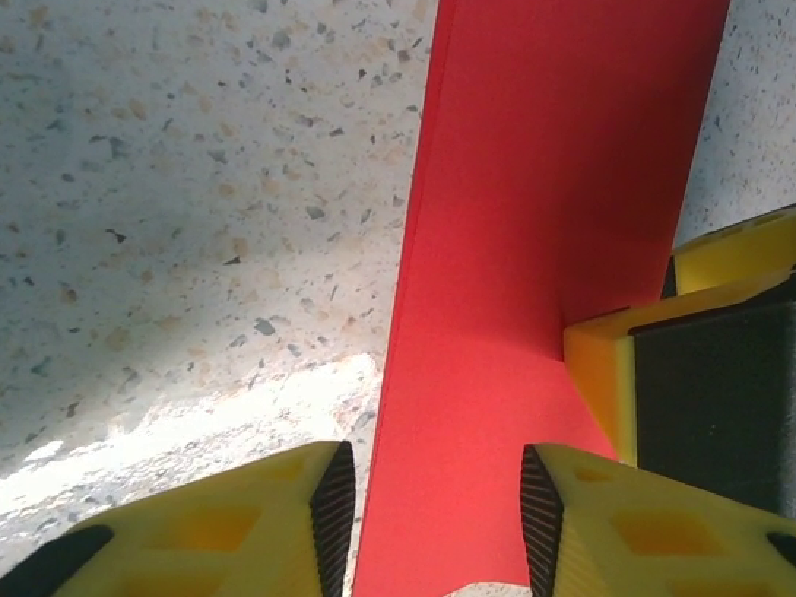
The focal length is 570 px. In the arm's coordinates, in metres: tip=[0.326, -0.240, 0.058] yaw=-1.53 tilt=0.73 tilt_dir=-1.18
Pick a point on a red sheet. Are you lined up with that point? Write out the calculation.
Red sheet: pixel (580, 24)
Where the gripper would land if lowered straight down: (304, 374)
Gap right in the picture: about 0.077 m
Gap up in the picture: about 0.080 m
Picture right, in the arm's axes = (cos(yaw), sin(yaw)) = (cos(-1.53), sin(-1.53)) = (0.041, -0.999)
Picture up, in the arm's axes = (-sin(yaw), cos(yaw)) = (0.999, 0.041)
Move = gap right * picture right + gap up * picture up = 0.077 * (0.041, -0.999) + 0.080 * (0.999, 0.041) = (0.083, -0.074) m
Goal = tip + move = (0.326, -0.240) + (0.083, -0.074) = (0.409, -0.314) m
Length of the move = sqrt(0.083^2 + (-0.074)^2) = 0.111 m
Lined up (within 0.02 m)? 0.111 >= 0.02, so no
